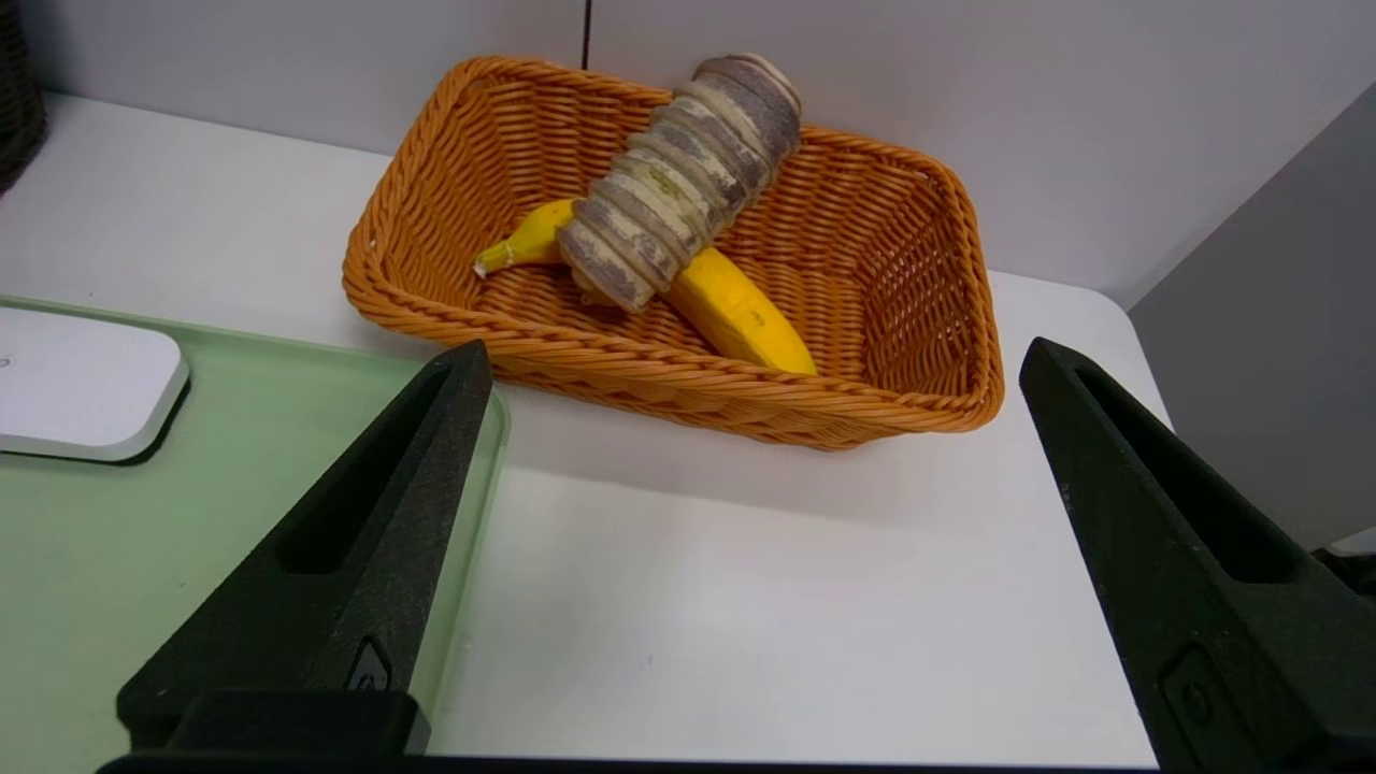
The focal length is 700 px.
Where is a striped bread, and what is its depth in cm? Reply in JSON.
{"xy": [678, 183], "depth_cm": 34.2}
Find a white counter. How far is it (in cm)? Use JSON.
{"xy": [753, 602], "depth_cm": 32.5}
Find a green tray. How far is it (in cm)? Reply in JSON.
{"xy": [215, 517], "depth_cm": 30.0}
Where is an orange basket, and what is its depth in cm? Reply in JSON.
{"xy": [925, 312], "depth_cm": 38.0}
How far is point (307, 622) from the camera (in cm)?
6.7
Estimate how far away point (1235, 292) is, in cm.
65.0
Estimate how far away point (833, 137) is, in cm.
40.0
